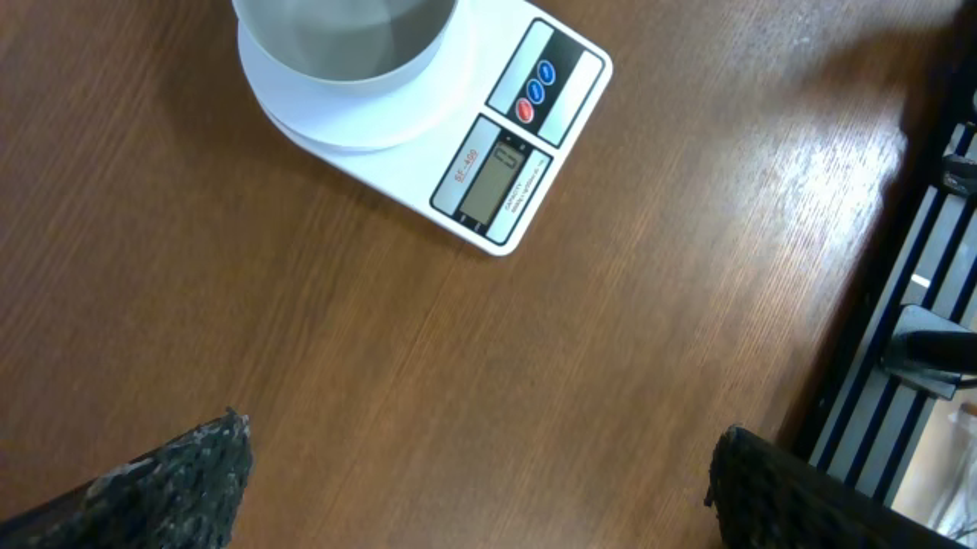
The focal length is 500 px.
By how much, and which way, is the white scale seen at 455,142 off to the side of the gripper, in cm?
Left by 2.1 centimetres.

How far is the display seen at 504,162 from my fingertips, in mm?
Approx. 246 millimetres.

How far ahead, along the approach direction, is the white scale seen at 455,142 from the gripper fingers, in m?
Approx. 0.247 metres.

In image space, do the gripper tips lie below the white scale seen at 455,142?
Yes.

